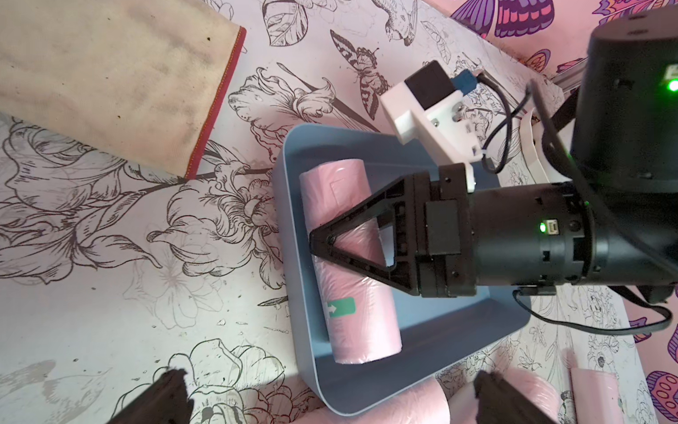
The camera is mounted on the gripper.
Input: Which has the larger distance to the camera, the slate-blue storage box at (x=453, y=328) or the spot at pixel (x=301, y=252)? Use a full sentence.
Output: Of the slate-blue storage box at (x=453, y=328) and the spot at pixel (x=301, y=252), the one farther from the camera is the slate-blue storage box at (x=453, y=328).
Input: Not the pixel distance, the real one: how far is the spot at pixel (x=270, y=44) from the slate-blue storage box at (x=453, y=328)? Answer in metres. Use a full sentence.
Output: The spot at pixel (x=270, y=44) and the slate-blue storage box at (x=453, y=328) sit about 0.305 meters from each other.
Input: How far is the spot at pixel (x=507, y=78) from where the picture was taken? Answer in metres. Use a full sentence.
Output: From where the picture was taken, the spot at pixel (x=507, y=78) is about 0.534 meters away.
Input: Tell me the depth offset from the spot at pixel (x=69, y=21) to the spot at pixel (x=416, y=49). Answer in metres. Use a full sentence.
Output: The depth offset of the spot at pixel (x=416, y=49) relative to the spot at pixel (x=69, y=21) is 0.220 meters.
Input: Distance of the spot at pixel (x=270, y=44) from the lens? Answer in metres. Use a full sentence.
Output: The spot at pixel (x=270, y=44) has a depth from the camera of 0.270 meters.
